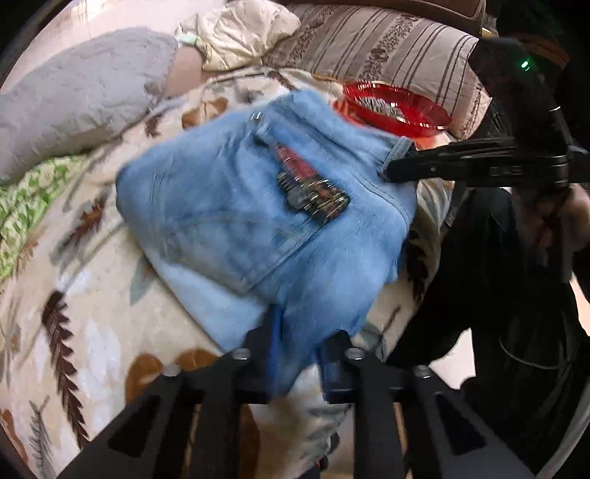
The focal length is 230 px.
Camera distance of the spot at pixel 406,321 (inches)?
6.8
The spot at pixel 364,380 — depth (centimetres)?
6.3
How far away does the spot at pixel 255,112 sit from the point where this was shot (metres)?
0.169
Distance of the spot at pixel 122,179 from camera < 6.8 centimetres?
no
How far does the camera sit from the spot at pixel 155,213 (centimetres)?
13.0
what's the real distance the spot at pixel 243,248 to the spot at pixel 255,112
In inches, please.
5.1
